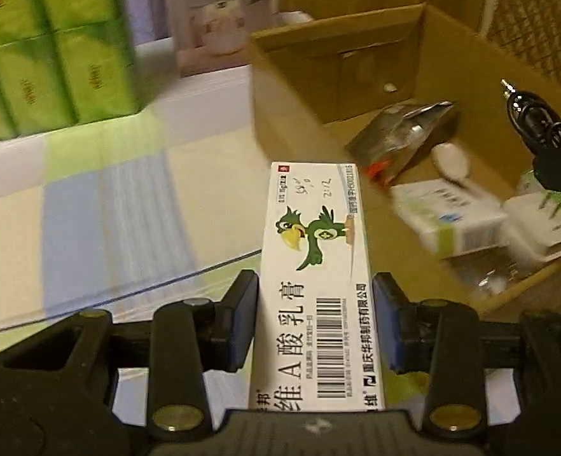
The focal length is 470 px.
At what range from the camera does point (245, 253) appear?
0.413 metres

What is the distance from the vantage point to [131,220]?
17.34 inches

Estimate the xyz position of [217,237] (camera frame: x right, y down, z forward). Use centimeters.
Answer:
(-5.6, 0.9, 42.6)

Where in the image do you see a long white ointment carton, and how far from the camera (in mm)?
[316,269], 160 mm

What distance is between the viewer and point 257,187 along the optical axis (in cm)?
46.7

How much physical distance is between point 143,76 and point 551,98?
1.687ft

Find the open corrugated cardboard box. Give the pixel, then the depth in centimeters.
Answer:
(327, 68), 47.3 centimeters

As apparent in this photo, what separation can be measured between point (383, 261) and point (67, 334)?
8.78 inches

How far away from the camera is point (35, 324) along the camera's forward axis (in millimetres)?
362

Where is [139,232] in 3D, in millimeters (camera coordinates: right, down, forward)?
(-131, 6, 431)

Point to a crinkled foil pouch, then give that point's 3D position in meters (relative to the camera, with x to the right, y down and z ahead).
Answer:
(401,131), at (0.114, -0.091, 0.436)

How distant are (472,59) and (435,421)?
0.448 m

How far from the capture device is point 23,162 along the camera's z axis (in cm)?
50.3

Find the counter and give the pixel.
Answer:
(9, 221)

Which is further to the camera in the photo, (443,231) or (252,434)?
(443,231)

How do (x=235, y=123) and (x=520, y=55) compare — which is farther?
(x=520, y=55)

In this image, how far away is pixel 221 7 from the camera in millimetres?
552

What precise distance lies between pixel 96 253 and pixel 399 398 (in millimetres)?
286

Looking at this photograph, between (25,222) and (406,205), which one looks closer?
(406,205)

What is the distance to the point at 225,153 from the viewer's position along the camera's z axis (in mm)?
503

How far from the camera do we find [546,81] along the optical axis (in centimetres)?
34.8
